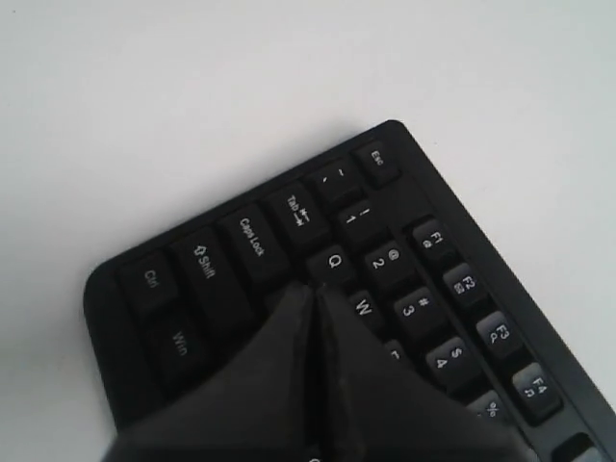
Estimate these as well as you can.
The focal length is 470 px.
- I'd like the distance from the camera to pixel x=191, y=385. (Unit: millimetres) Number only.
= 156
- Which is farther out, pixel x=67, y=180 or pixel x=243, y=309?
= pixel x=67, y=180
- Quick one: depth of pixel x=381, y=365? (Unit: millimetres) Number only.
= 78
- How far are pixel x=243, y=309 and pixel x=191, y=385 from each other? (Unit: millimetres) Number only.
= 29
- In this picture, how far from the camera is pixel x=359, y=140? (Unit: millimetres) Number only.
= 191
